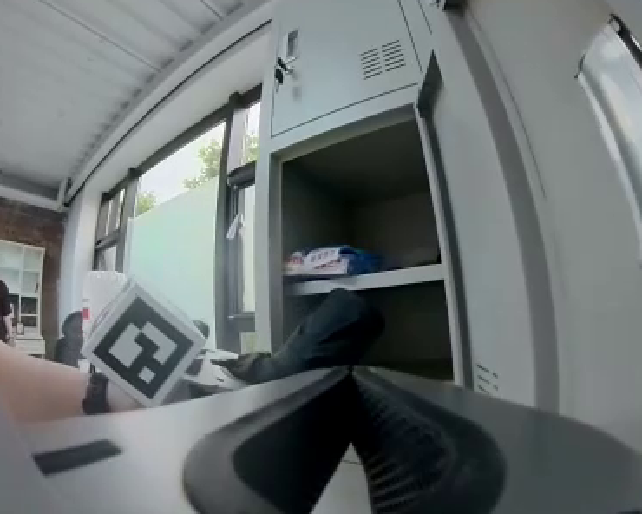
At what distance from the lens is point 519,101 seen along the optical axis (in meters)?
0.116

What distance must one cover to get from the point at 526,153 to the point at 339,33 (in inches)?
16.90

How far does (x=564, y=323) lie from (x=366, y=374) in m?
0.109

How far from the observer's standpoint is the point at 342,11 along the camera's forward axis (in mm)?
375

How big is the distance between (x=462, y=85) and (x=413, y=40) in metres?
0.240

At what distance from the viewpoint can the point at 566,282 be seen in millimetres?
101

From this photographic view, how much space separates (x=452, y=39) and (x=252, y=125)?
1.724 m

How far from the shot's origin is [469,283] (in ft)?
0.771

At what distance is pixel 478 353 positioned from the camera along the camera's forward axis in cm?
22.0

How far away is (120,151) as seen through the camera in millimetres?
2086

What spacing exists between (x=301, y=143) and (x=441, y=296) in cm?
48.8

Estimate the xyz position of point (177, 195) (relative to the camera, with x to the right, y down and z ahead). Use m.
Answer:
(-1.105, -0.450, 1.886)

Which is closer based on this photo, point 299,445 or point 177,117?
point 299,445

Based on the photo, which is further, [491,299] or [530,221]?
[491,299]

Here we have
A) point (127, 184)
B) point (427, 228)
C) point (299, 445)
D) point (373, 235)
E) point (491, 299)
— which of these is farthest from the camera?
point (127, 184)

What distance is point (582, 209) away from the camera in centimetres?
8.4

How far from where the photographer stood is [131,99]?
5.994ft

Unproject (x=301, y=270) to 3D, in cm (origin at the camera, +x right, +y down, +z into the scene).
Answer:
(-3.0, 2.0, 40.0)

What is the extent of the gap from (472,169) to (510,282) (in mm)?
88

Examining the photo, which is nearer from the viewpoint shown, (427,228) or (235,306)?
(427,228)

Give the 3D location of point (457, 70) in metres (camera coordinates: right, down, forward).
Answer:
(0.103, -0.145, 0.156)

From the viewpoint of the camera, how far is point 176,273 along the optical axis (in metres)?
1.786

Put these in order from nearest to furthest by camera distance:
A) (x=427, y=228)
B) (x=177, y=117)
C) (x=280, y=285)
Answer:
(x=280, y=285) → (x=427, y=228) → (x=177, y=117)
